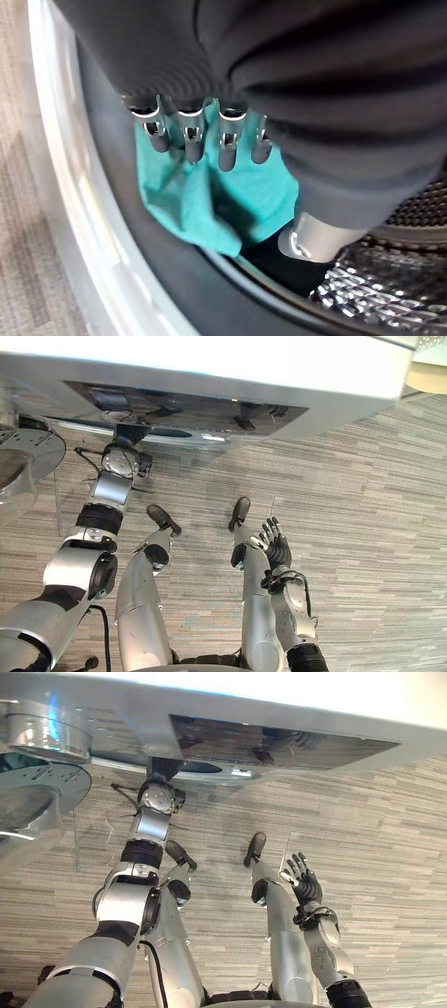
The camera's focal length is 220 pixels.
Input: how far between the spot at pixel (197, 124) and the spot at pixel (245, 53)
[1] 78 mm
[2] 165 mm
Output: 1
Input: Please estimate how far the spot at pixel (201, 66) lies from the spot at pixel (159, 169).
[1] 30 mm
[2] 57 mm
[3] 15 mm
[4] 111 mm
Output: 4
Input: the camera and the spot at pixel (159, 169) more than 420 mm apart?
[1] Yes
[2] No
Output: 2
Input: How far are the spot at pixel (219, 247) and the spot at pixel (149, 124) from each other?
[1] 32 mm
[2] 59 mm
[3] 110 mm
[4] 17 mm
Output: 3
Input: What's the depth of the spot at pixel (149, 124) in this frame?
[1] 141 mm
[2] 905 mm
[3] 263 mm
[4] 488 mm
Output: 1
Input: Can you tell me whether the spot at pixel (219, 247) or the spot at pixel (201, 66) is closer to the camera?
[1] the spot at pixel (201, 66)
[2] the spot at pixel (219, 247)
Output: 1
Input: Give me the depth of the spot at pixel (243, 189).
[1] 168 mm
[2] 42 mm
[3] 84 mm
[4] 21 mm
Output: 1
